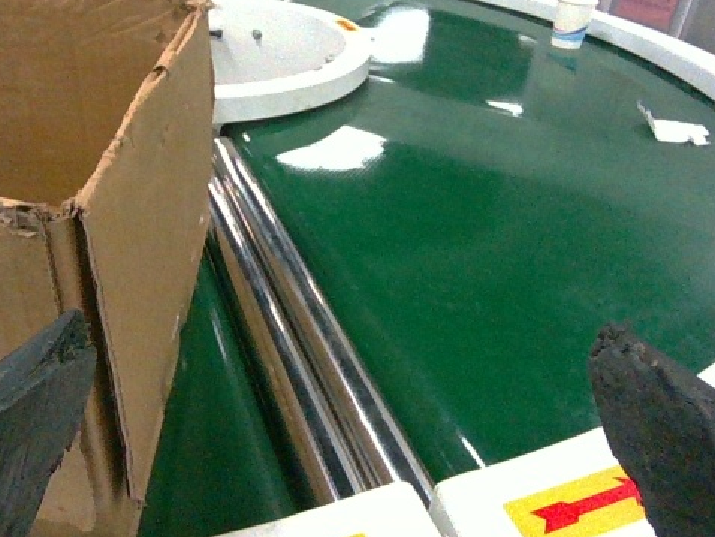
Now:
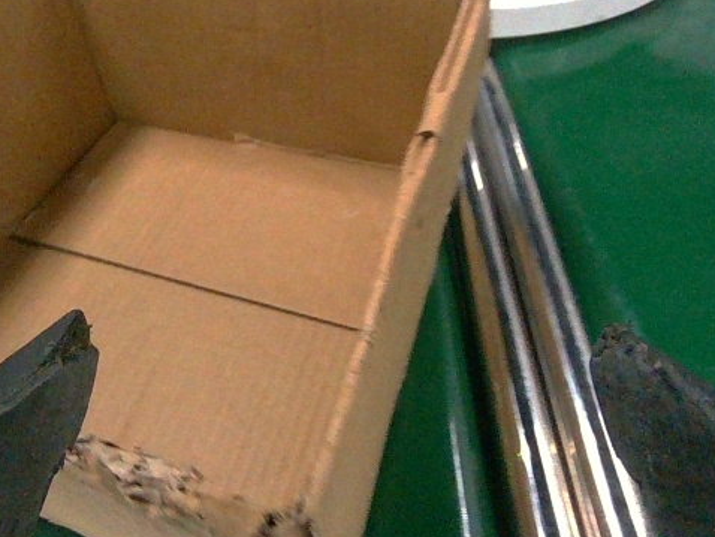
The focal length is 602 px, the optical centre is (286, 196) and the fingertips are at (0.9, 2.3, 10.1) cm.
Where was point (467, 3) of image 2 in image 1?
[187, 22]
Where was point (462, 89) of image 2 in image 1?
[189, 55]
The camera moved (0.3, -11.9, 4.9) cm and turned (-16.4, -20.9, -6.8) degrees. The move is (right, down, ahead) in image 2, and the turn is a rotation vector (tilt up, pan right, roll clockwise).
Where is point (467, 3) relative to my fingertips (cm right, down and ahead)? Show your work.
In image 1: (187, 22)
Lens distortion: small
Without the rotation = (187, 22) rotated by (16.4, 20.9, 6.8) degrees = (449, -192)
Shift in y = -192 - 3 = -195 px
Pixels from centre = -192 - 196 = -388 px
Depth = (focal length * move down - pixels from centre * move ahead) / shift = (602 * (-11.9) - (-388) * 4.9) / (-195) = (-7163.8 - (-1901.2)) / (-195) = -5262.6 / (-195) = 27.0 cm
Right of the camera = (x - centre x) * depth / focal length = (467 - 286) * 27.0 / 602 = 8.1 cm
Down from the camera = (y - centre y) * depth / focal length = (3 - 196) * 27.0 / 602 = -8.7 cm
Offset = (right, down, depth) - fingertips = (8.1, -8.7, 27.0) - (0.9, 2.3, 10.1) = (7.2, -11.0, 16.9) cm
Between the fingers? no
